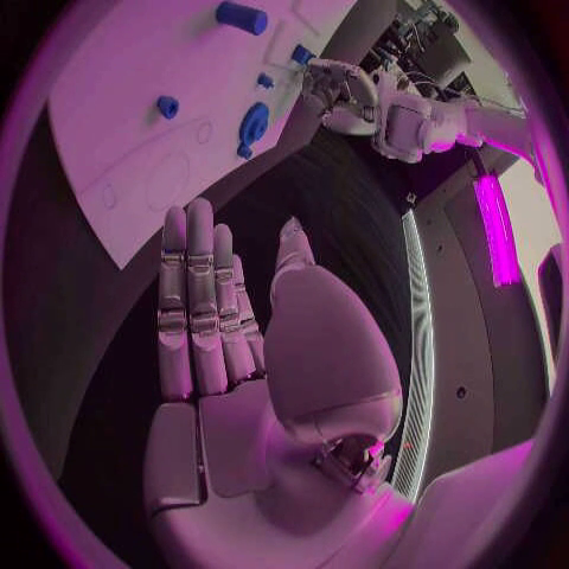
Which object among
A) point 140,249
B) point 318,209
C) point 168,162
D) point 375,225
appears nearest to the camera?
point 168,162

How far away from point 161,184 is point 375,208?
206.9 centimetres

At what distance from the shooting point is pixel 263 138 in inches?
10.69

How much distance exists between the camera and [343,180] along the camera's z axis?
1446 millimetres

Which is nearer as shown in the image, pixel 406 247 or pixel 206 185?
pixel 206 185

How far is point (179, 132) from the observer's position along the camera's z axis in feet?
0.358

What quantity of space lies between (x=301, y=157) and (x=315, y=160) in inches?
7.13

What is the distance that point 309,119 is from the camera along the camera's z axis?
1.364ft

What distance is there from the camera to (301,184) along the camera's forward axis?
43.62 inches

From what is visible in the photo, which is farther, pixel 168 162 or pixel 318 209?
pixel 318 209

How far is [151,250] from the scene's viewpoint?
183 mm

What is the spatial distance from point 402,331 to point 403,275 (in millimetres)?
598

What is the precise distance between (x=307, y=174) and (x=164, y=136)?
1.292m

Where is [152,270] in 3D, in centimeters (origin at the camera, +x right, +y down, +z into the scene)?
(-20.8, -1.8, 20.9)

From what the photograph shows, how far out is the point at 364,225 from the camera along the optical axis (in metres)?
1.367

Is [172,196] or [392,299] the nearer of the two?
[172,196]

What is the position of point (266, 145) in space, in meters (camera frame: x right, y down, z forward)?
(-0.031, -0.250, 0.304)

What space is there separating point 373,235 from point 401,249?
0.662 meters

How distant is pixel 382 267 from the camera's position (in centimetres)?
130.7

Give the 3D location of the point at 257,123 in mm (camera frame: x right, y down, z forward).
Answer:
(-34, -196, 194)

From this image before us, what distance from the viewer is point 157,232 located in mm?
175

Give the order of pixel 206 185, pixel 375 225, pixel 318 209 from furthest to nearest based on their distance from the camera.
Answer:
pixel 375 225
pixel 318 209
pixel 206 185

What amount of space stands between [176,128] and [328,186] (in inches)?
55.60
